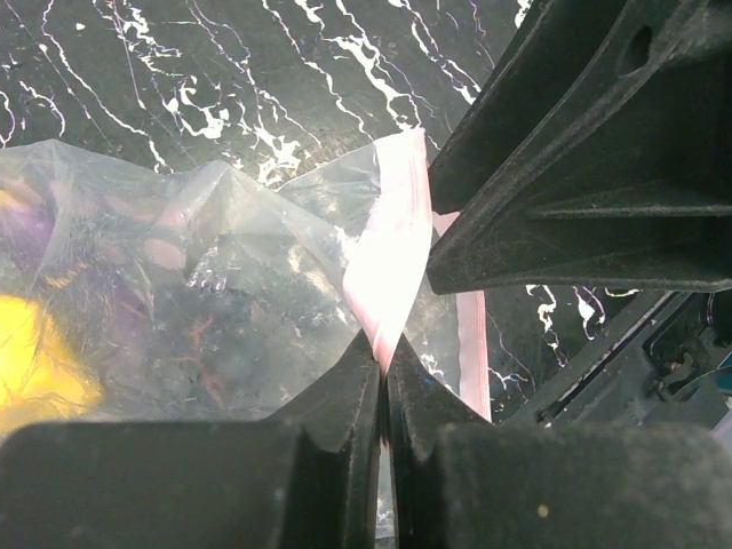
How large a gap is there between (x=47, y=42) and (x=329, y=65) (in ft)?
0.612

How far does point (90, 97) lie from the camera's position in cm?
33.3

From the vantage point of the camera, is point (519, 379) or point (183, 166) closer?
point (183, 166)

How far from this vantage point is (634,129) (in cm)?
11.0

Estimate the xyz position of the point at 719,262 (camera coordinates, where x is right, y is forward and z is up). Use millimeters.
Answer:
(89, 119, 3)

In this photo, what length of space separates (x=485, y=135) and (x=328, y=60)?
0.856 feet

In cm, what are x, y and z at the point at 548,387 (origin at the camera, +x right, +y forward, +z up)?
(15.7, 41.6, -9.7)

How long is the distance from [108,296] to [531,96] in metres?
0.271

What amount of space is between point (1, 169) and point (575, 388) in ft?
1.486

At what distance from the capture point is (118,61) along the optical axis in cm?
34.0

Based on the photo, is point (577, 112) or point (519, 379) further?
point (519, 379)

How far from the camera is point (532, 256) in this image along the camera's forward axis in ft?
0.446

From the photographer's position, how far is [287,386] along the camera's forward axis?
1.134 ft

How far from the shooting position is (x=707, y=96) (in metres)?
0.104

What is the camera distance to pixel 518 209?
0.417 feet

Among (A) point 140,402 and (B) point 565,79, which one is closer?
(B) point 565,79

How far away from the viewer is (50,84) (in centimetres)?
32.8
